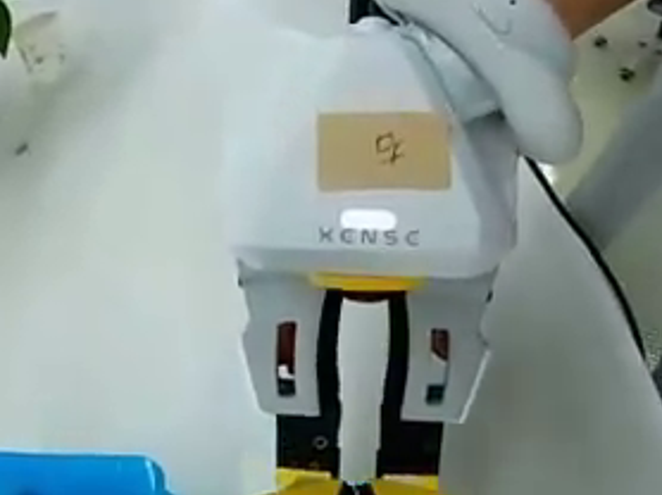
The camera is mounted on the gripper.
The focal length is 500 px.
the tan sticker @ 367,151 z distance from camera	9.6 cm
